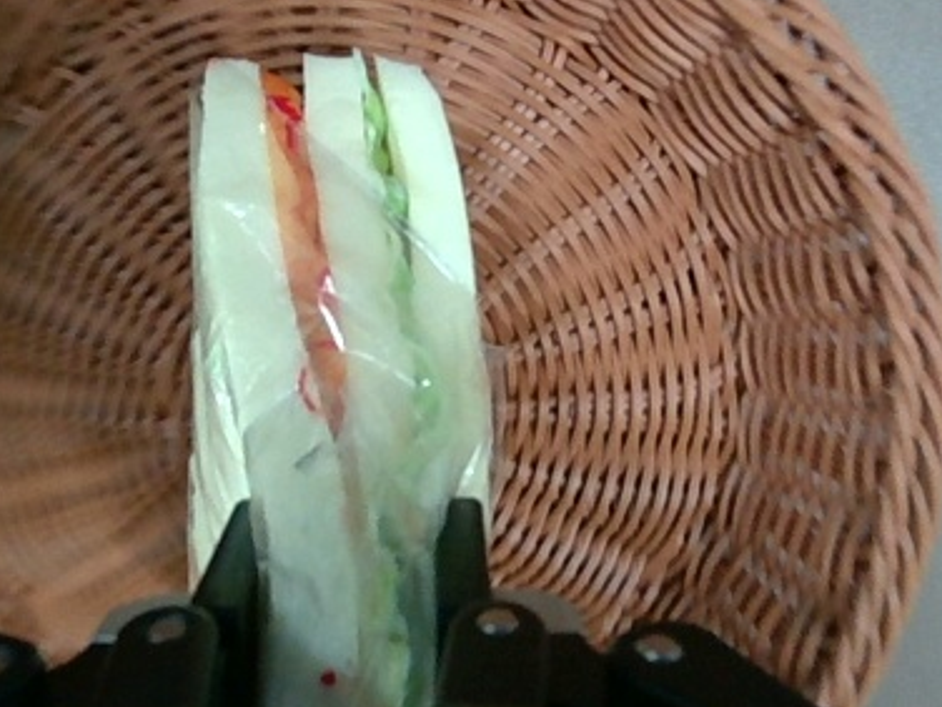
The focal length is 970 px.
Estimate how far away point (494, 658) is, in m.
0.11
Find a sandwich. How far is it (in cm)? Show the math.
Position in the image: (329, 337)
Endpoints: (196, 433), (489, 433)
Span in pixels = 489 − 196 = 293 px
Physical span ≈ 4.6 cm
Depth = focal length × physical span ÷ span in pixels = 970 × 4.6 ÷ 293 = 15.2 cm
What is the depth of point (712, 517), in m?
0.26
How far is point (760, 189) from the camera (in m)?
0.23
